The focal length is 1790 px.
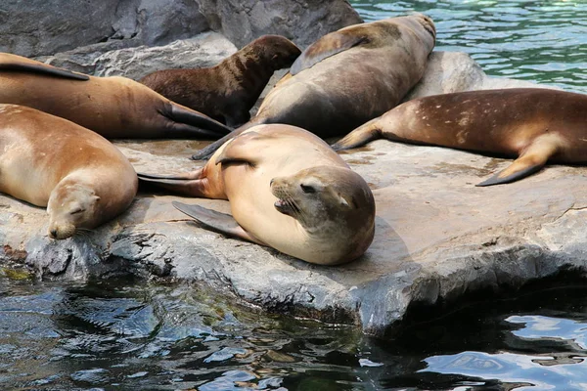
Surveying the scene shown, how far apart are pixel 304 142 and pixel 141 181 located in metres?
1.36

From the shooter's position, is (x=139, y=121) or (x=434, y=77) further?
(x=434, y=77)

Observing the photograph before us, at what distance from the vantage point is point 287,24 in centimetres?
1767

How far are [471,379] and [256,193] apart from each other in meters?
2.26

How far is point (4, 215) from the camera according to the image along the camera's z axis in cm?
991

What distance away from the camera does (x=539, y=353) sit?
7.24 metres

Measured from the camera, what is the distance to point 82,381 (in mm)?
6687

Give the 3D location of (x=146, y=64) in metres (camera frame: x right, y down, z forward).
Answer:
(-1.38, -1.23, 16.75)

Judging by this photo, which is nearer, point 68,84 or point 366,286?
point 366,286

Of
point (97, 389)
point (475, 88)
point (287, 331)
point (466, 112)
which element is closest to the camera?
point (97, 389)

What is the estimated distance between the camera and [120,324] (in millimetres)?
7910

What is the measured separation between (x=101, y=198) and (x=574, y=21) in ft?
56.7

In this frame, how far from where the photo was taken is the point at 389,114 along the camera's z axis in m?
13.4

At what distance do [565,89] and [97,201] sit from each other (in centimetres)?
1023

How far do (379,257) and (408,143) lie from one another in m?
4.95

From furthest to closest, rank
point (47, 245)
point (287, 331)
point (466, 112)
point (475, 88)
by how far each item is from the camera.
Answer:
point (475, 88) → point (466, 112) → point (47, 245) → point (287, 331)

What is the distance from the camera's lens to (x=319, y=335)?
7.64m

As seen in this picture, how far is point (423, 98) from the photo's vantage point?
1344 centimetres

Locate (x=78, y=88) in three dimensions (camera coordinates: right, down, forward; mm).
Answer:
(-1531, -764, 12734)

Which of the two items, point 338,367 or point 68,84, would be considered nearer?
point 338,367

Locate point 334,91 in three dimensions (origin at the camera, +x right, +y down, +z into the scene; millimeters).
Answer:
(314, -806, 13820)

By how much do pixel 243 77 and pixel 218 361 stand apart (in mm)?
8384

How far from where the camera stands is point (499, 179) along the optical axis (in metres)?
10.4
